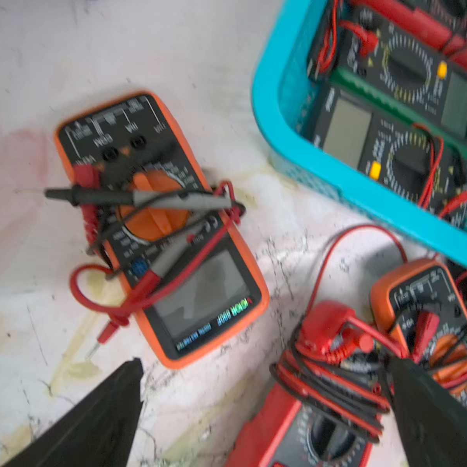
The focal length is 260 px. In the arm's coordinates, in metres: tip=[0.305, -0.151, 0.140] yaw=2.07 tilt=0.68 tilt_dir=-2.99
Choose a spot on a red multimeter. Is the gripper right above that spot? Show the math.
Red multimeter: at (302, 425)
Where the gripper would land: (235, 330)
Error right in the picture ≈ 0.044 m
Error up in the picture ≈ -0.055 m
Picture right, in the arm's axes = (cos(yaw), sin(yaw)) = (cos(2.07), sin(2.07)) = (-0.479, 0.878)
Picture up, in the arm's axes = (-sin(yaw), cos(yaw)) = (-0.878, -0.479)
Move = error right · picture right + error up · picture up = 0.044 · (-0.479, 0.878) + (-0.055) · (-0.878, -0.479) = (0.027, 0.065) m
Target = tip + move = (0.305, -0.151) + (0.027, 0.065) = (0.332, -0.086) m
Length of the move = √(0.027² + 0.065²) = 0.070 m
Lined up (within 0.02 m)? 0.070 ≥ 0.02, so no
